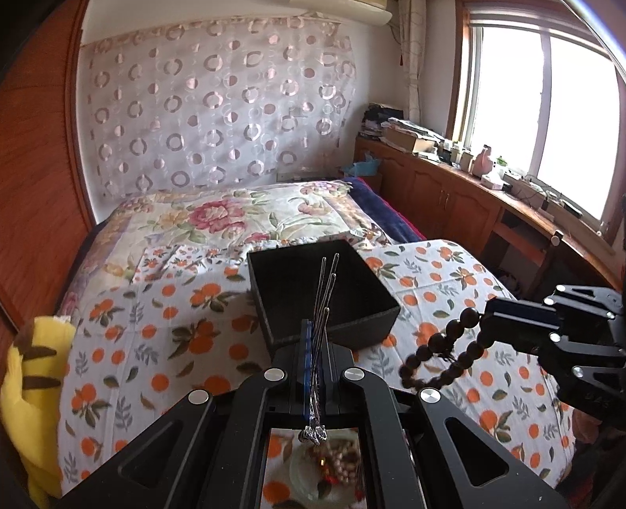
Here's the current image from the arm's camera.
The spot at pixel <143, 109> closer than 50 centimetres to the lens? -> no
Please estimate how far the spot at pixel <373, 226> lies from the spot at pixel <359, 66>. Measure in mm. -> 1727 millimetres
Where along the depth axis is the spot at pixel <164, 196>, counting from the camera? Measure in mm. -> 1135 millimetres
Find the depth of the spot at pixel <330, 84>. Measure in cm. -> 170.5 centimetres
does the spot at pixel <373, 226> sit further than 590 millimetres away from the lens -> yes
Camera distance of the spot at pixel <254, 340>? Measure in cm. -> 24.0 centimetres
